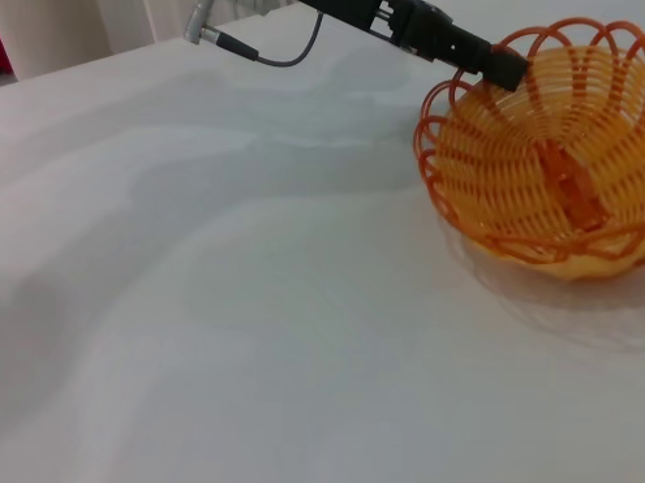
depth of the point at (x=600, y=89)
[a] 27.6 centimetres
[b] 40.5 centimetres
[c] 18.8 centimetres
[b]
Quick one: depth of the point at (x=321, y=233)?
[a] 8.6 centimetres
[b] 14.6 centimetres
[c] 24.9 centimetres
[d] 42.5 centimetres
[d]
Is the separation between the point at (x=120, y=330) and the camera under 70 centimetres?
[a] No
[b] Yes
[b]
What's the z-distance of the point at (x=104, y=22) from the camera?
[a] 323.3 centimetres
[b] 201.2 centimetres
[b]
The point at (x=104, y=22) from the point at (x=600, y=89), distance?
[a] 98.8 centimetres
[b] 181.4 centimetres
[b]
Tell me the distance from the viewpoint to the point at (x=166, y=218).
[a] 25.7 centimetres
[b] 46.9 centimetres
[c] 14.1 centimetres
[b]
